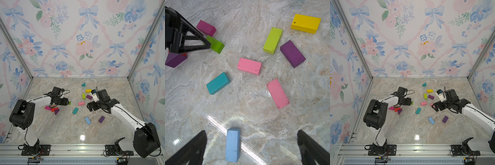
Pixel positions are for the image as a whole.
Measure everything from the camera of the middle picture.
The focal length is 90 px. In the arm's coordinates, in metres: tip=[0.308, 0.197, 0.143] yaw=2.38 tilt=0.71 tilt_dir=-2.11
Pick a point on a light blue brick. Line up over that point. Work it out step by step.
Light blue brick: at (232, 145)
Going straight down, the gripper lands at: (264, 118)
Error right in the picture ≈ -0.070 m
Error up in the picture ≈ -0.054 m
Picture right, in the arm's axes = (cos(yaw), sin(yaw)) = (cos(2.38), sin(2.38)) = (-0.724, 0.690)
Picture up, in the arm's axes = (-sin(yaw), cos(yaw)) = (-0.690, -0.724)
Move = error right × picture right + error up × picture up = -0.070 × (-0.724, 0.690) + (-0.054) × (-0.690, -0.724) = (0.088, -0.009) m
New position = tip + move = (0.308, 0.197) + (0.088, -0.009) = (0.396, 0.188) m
Length of the move = √(0.088² + (-0.009)²) = 0.088 m
Lined up before moving (within 0.02 m)? 0.088 ≥ 0.02, so no
